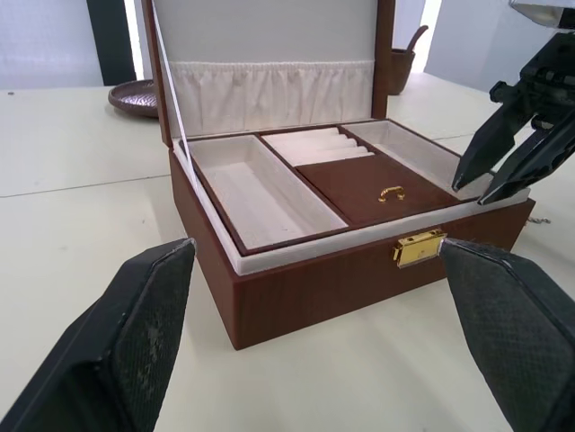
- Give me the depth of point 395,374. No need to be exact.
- Close to 0.19 m.
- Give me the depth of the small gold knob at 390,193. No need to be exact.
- Close to 0.23 m.
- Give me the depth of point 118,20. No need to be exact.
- Close to 0.69 m.
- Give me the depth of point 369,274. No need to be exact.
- Close to 0.21 m.
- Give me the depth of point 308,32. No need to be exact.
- Close to 0.34 m.
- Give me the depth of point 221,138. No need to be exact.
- Close to 0.30 m.
